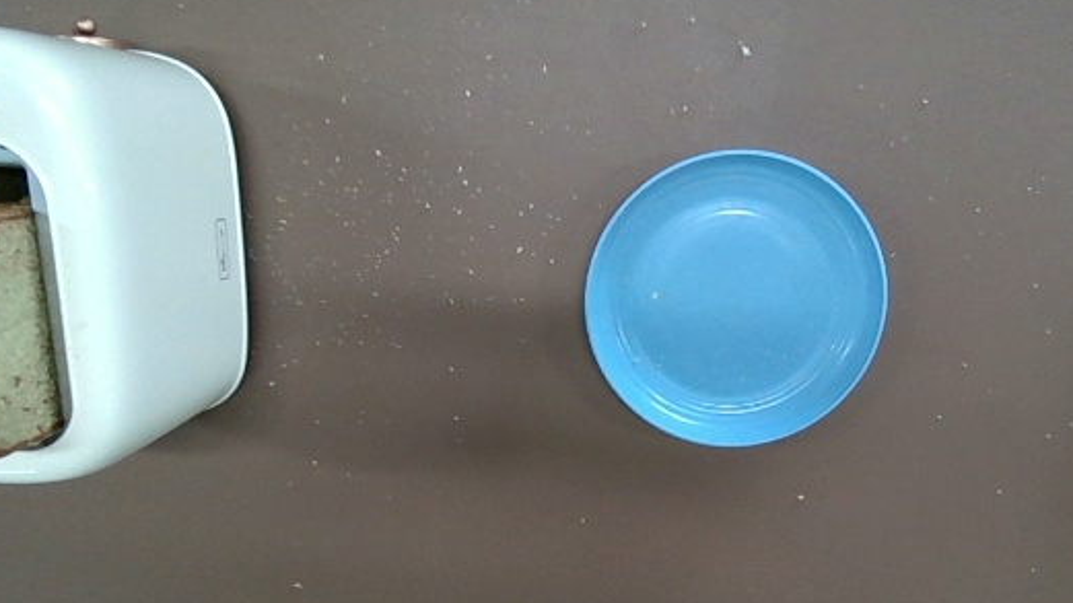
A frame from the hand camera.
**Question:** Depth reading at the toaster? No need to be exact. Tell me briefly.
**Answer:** It's about 37 centimetres away.

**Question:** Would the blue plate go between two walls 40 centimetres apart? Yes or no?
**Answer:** yes

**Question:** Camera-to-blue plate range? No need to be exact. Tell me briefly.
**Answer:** Looks like 53 centimetres.

